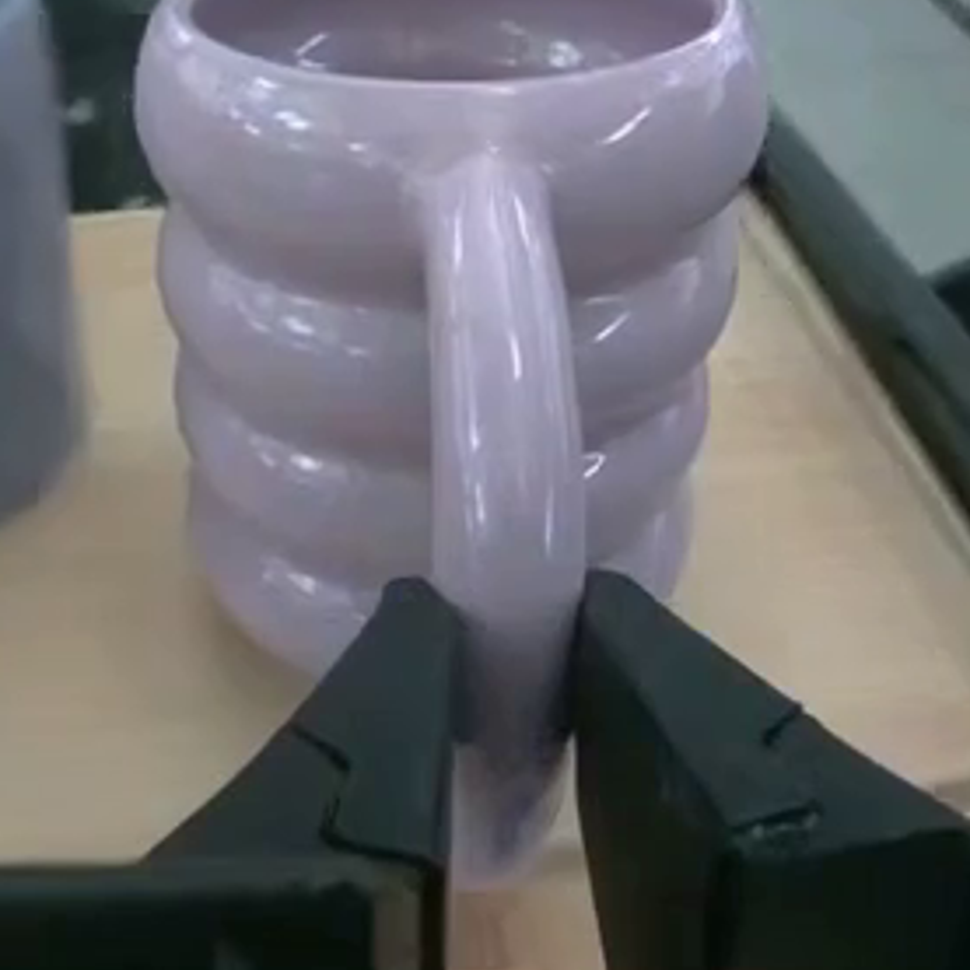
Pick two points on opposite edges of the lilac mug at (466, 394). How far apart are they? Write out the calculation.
Actual size ≈ 7.2 cm
Opposite edges: (180, 340), (700, 438)
Size in pixels = √((700 − 180)² + (438 − 340)²) = 529 px
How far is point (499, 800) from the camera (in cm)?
10.7
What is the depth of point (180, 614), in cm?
21.3
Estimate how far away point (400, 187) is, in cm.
11.4
